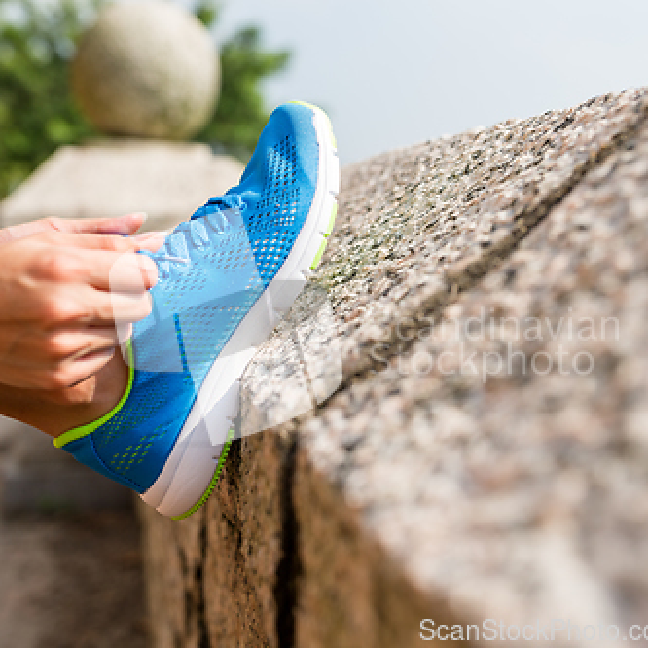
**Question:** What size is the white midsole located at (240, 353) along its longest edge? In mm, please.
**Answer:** around 241 mm

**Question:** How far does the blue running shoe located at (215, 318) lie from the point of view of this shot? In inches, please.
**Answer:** around 16.9 in

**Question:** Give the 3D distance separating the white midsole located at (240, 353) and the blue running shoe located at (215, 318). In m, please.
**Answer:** around 0.028 m

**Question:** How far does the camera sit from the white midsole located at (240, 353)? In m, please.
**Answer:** around 0.423 m

